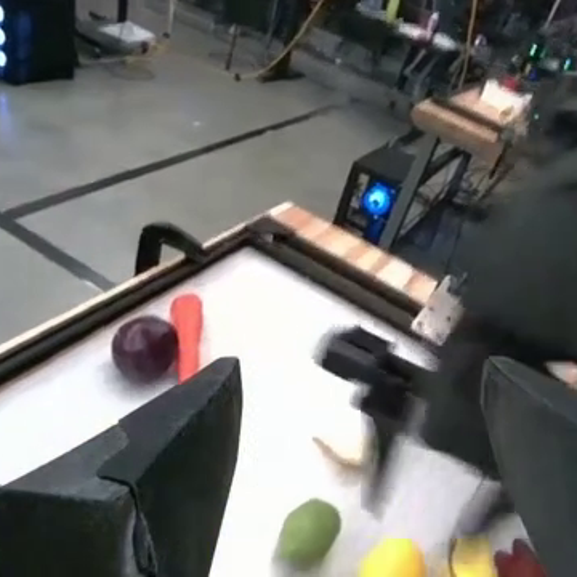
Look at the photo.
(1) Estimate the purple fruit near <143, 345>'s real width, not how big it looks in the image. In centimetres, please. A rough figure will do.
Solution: 6 cm
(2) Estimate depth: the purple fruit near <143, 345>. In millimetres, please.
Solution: 518 mm
